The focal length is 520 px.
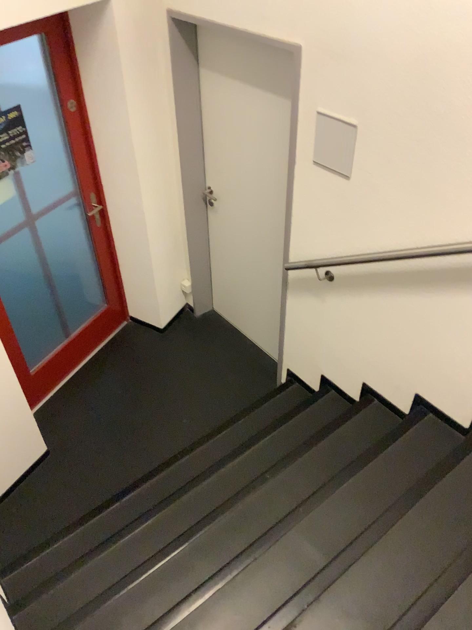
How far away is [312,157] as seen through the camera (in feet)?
7.38

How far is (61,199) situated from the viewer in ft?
10.0

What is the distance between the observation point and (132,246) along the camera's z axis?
11.1 ft

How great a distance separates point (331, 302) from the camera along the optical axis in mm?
2594

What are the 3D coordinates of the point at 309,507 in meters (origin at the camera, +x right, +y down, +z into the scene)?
(0.29, 0.77, 2.02)

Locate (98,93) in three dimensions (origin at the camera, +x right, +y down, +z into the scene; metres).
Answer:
(-0.74, -1.16, 2.81)

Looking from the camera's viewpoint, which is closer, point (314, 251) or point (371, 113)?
point (371, 113)

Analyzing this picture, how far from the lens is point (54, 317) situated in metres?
3.25

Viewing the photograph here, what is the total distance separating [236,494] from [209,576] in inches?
15.8

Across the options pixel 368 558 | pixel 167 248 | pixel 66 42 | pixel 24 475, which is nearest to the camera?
pixel 368 558

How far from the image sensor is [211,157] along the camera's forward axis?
10.3 ft

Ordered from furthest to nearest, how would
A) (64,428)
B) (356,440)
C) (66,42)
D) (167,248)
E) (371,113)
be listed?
(167,248) > (64,428) > (66,42) > (356,440) > (371,113)

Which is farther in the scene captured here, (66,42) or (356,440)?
(66,42)

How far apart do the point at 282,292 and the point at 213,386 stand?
2.91 ft

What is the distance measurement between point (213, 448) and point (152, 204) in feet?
4.87

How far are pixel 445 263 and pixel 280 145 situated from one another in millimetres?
1076

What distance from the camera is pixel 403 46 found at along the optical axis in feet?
5.66

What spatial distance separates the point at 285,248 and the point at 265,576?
5.11 feet

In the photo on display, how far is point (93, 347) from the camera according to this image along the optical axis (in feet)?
12.0

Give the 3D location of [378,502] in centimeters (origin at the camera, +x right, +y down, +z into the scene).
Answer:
(55, 74, 200)

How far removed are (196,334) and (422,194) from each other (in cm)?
221

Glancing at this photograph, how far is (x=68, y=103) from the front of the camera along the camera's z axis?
111 inches

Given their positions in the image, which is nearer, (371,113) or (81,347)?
(371,113)
